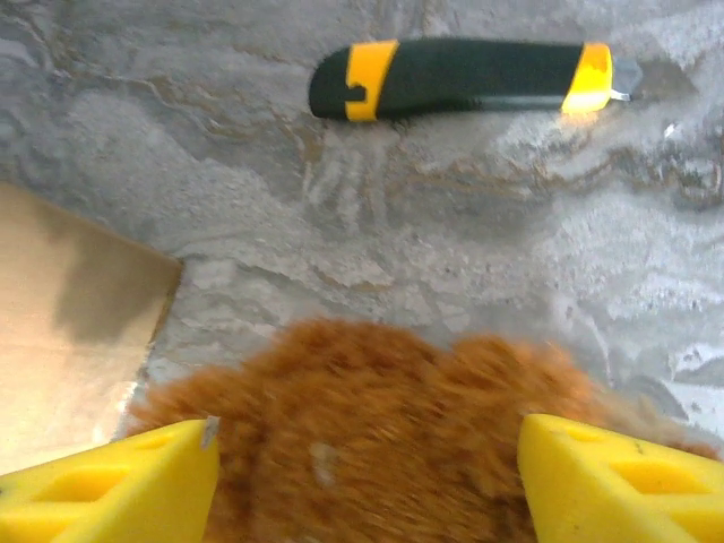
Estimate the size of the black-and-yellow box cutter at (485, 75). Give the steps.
True size: about 15.8 cm
Opposite edges: (310, 82), (640, 70)
Size in the image = sqrt((640 - 310)^2 + (82 - 70)^2) = 330 px
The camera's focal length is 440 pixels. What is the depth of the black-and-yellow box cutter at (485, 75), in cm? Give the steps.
Depth = focal length * true size / size in the image = 440 * 15.8 / 330 = 21.1 cm
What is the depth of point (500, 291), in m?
0.203
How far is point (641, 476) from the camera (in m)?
0.072
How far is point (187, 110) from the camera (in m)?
0.254
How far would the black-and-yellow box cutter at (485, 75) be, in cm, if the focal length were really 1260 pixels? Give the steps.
Depth = focal length * true size / size in the image = 1260 * 15.8 / 330 = 60.3 cm
